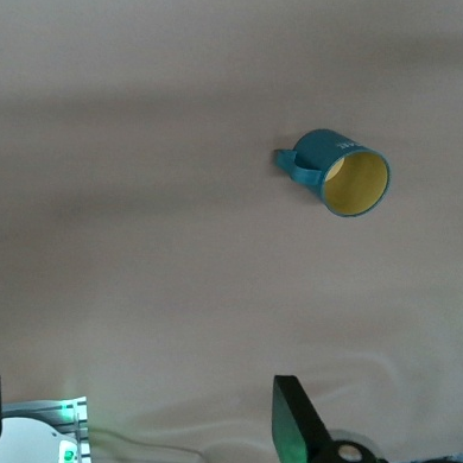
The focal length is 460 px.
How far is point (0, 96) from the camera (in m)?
0.50
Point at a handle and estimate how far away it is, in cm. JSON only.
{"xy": [310, 177], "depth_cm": 51.1}
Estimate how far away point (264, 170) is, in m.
0.59
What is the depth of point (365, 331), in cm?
74.2
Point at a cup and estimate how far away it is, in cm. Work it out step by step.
Pixel: (347, 173)
Edges: (302, 139), (378, 201)
Span in the image = sqrt((378 - 302)^2 + (201 - 139)^2) = 98 px
Physical span: about 11.5 cm
Distance from the camera = focal length * physical span / span in the image = 460 * 11.5 / 98 = 54.0 cm
